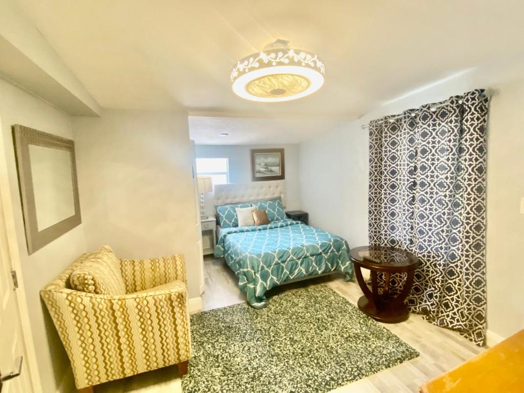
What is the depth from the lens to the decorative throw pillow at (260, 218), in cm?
413.9
